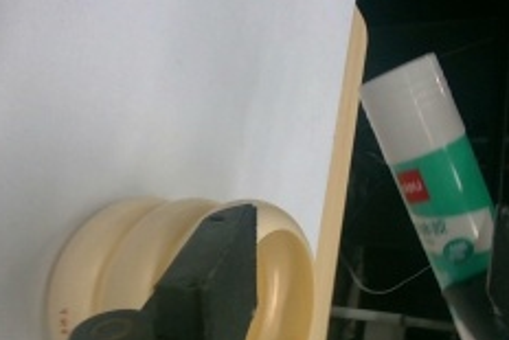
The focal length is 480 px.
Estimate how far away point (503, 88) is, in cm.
115.3
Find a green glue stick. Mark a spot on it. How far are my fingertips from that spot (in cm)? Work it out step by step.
Where the fingertips would meet: at (367, 248), depth ≈ 11.2 cm
Green glue stick: at (406, 99), depth ≈ 13.6 cm
Ahead = object depth − fingertip depth = 13.6 − 11.2 = 2.4 cm
Right of the fingertips ≈ 1.3 cm
Down from the fingertips ≈ -4.1 cm
Distance = √(ahead² + right² + down²) = √(2.4² + 1.3² + (-4.1)²) = 4.9 cm
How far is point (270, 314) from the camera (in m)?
0.257
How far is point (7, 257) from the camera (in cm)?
20.3
